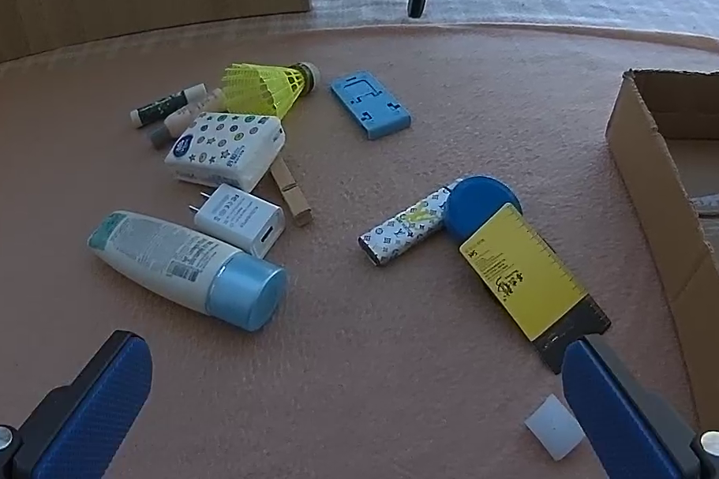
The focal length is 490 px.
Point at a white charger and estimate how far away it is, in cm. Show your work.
Location: (241, 220)
Edge pixels: (203, 202), (279, 236)
Size in pixels = sqrt((279 - 203)**2 + (236 - 202)**2) = 83 px
Actual size ~ 5.4 cm
Distance = focal length * actual size / size in pixels = 490 * 5.4 / 83 = 31.9 cm
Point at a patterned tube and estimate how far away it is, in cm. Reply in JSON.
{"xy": [405, 236], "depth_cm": 29.2}
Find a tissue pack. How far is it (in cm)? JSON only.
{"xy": [225, 143], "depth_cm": 32.0}
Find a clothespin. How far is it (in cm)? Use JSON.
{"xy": [292, 192], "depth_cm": 31.9}
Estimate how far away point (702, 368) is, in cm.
20.3
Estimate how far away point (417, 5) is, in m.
0.475
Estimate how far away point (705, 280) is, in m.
0.206
